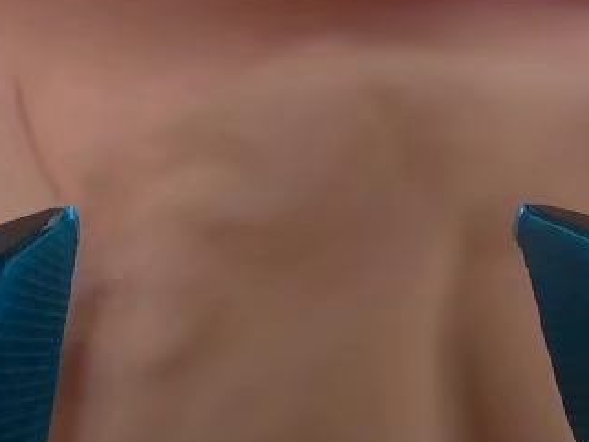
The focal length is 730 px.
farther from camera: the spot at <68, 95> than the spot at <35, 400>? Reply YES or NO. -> YES
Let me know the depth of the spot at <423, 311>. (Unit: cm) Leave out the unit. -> 11.4
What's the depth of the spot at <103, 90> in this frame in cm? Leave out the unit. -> 12.2
